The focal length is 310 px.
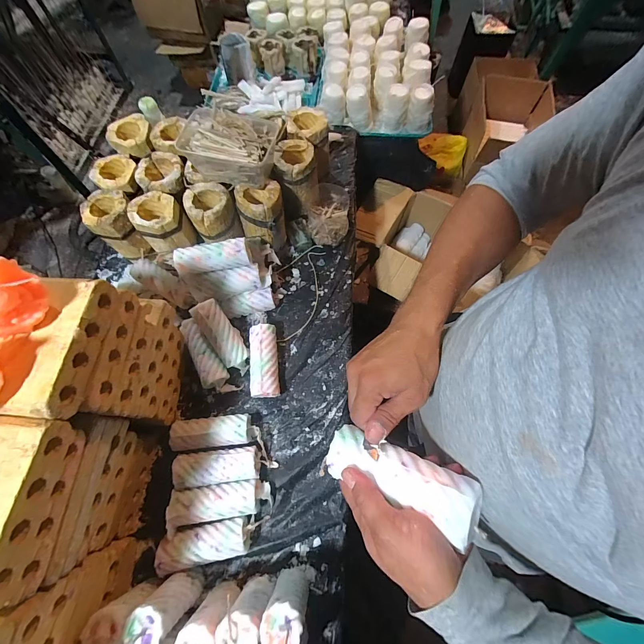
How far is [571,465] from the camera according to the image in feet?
0.67

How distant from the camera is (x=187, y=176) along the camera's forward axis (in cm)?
61.5

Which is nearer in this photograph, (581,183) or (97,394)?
(581,183)

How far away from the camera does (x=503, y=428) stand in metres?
0.24

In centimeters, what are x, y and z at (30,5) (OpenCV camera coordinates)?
(-147.1, -159.4, 154.5)

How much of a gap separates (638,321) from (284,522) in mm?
555

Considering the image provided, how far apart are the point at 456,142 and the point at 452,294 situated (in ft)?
4.20

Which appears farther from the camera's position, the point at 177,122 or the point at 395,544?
the point at 177,122

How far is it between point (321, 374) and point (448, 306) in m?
0.35

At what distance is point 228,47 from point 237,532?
1.22m

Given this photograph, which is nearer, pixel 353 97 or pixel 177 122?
pixel 177 122

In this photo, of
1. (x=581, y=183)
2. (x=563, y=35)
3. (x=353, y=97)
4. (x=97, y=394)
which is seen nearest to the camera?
(x=581, y=183)

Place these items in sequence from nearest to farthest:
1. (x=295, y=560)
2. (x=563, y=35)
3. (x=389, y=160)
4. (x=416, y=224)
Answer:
(x=295, y=560), (x=389, y=160), (x=416, y=224), (x=563, y=35)

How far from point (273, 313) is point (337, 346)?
0.16 m

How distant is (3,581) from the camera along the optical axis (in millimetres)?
283

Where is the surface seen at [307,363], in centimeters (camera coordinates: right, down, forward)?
(-3.1, 8.4, 62.7)

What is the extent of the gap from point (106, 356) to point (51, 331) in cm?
6.4

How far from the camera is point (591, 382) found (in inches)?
7.79

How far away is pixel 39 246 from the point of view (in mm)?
1554

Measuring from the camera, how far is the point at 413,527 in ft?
0.79

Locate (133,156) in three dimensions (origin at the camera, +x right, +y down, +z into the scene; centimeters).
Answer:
(-40.5, -35.7, 66.0)

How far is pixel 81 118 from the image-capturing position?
1.79 m

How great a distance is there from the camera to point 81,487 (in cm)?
37.8
